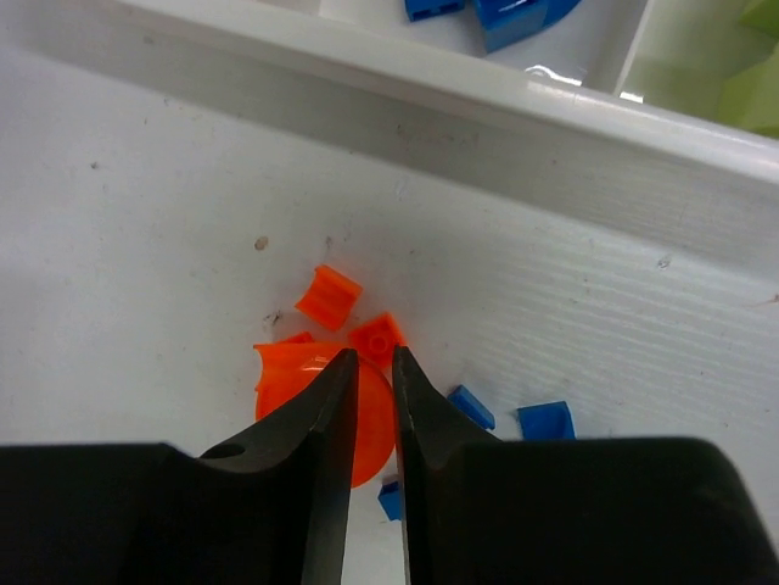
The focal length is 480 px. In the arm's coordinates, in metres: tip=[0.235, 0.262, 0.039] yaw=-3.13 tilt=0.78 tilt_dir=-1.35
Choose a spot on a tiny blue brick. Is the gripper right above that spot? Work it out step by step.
Tiny blue brick: at (544, 421)
Spot straight below the gripper: (382, 350)
Offset right in the picture ≈ 0.053 m
Offset up in the picture ≈ -0.023 m
Picture right, in the arm's axes = (cos(yaw), sin(yaw)) = (cos(-3.13), sin(-3.13)) = (-1.000, -0.012)
Picture up, in the arm's axes = (-sin(yaw), cos(yaw)) = (0.012, -1.000)
Move = offset right · picture right + offset up · picture up = 0.053 · (-1.000, -0.012) + (-0.023) · (0.012, -1.000) = (-0.053, 0.022) m
Target = tip + move = (0.235, 0.262) + (-0.053, 0.022) = (0.182, 0.284) m
Distance to move = √((-0.053)² + 0.022²) = 0.057 m
Lined up (within 0.02 m)? 0.057 ≥ 0.02, so no
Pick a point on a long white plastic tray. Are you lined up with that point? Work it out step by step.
Long white plastic tray: at (360, 43)
Spot straight below the gripper: (382, 350)
Offset right in the picture ≈ 0.011 m (measured in the arm's xy plane; from this camera angle, the point appears left of the landing spot)
Offset up in the picture ≈ 0.072 m
Picture right, in the arm's axes = (cos(yaw), sin(yaw)) = (cos(-3.13), sin(-3.13)) = (-1.000, -0.012)
Picture up, in the arm's axes = (-sin(yaw), cos(yaw)) = (0.012, -1.000)
Move = offset right · picture right + offset up · picture up = 0.011 · (-1.000, -0.012) + 0.072 · (0.012, -1.000) = (-0.010, -0.072) m
Target = tip + move = (0.235, 0.262) + (-0.010, -0.072) = (0.225, 0.190) m
Distance to move = √((-0.010)² + (-0.072)²) = 0.073 m
Lined up (within 0.02 m)? 0.073 ≥ 0.02, so no
